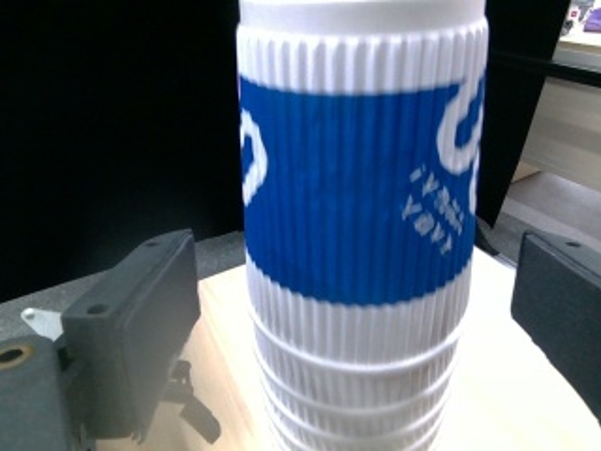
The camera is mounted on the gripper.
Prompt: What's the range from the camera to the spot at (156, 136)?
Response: Somewhere near 109.8 cm.

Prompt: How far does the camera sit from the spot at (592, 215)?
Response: Maybe 191.6 cm.

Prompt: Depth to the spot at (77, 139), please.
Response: 105.3 cm from the camera.

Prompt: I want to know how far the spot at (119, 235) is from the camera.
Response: Maybe 123.9 cm.

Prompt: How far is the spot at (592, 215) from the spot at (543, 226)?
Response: My estimate is 27.7 cm.

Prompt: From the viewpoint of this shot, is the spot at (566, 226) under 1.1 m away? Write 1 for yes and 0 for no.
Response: 0

